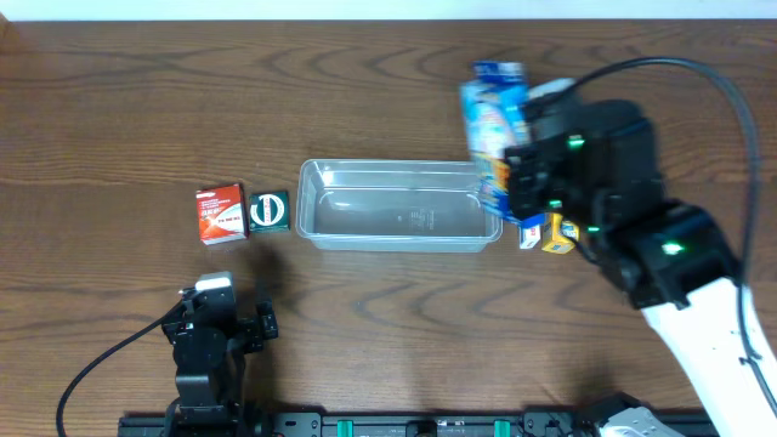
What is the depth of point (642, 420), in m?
0.649
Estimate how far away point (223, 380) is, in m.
0.614
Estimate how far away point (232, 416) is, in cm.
62.5
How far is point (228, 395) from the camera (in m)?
0.642
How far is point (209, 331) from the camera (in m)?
0.617
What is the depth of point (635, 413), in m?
0.670
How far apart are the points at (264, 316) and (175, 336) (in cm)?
11.8
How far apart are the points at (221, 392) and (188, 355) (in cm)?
6.1
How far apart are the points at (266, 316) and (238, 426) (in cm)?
16.3
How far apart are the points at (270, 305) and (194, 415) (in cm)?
17.1
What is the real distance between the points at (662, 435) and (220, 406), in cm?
48.3
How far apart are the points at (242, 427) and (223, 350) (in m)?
0.098
